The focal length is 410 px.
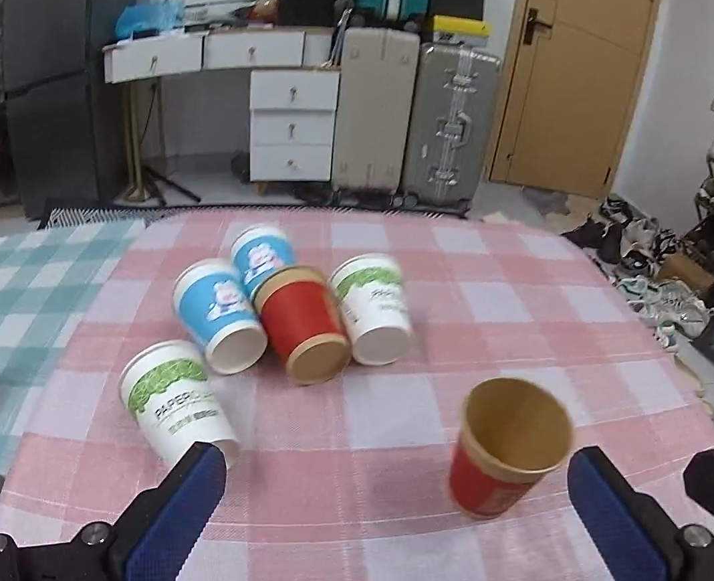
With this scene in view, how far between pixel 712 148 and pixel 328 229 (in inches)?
73.92

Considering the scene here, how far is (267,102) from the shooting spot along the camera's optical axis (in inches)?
60.45

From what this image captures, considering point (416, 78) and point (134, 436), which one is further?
point (416, 78)

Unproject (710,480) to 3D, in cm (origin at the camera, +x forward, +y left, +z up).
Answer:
(8.5, -11.3, -5.9)

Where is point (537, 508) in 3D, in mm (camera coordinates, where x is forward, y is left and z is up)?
(256, -134, -163)

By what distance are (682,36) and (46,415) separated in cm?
316.1

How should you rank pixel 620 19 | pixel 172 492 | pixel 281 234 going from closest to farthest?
pixel 172 492 → pixel 281 234 → pixel 620 19

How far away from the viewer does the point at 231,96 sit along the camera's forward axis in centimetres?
193.6

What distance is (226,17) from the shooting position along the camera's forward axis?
1.466 m

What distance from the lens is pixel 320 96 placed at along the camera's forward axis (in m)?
1.546

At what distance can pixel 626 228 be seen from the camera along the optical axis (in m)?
1.981

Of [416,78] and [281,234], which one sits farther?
[416,78]

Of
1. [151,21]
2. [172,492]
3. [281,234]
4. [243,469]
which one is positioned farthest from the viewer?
[151,21]

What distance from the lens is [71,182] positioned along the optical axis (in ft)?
5.077

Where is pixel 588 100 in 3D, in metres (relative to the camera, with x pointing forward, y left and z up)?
(2.077, -1.398, 1.226)

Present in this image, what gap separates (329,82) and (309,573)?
1.659 m

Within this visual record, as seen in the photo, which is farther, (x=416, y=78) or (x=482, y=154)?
(x=482, y=154)

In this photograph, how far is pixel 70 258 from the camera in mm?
656

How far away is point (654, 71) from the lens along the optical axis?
191.5 cm

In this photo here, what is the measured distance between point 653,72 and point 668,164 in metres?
0.675

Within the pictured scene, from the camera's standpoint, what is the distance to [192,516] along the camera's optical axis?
0.088 metres

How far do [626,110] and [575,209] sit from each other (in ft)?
2.795

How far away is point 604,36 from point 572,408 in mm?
2585
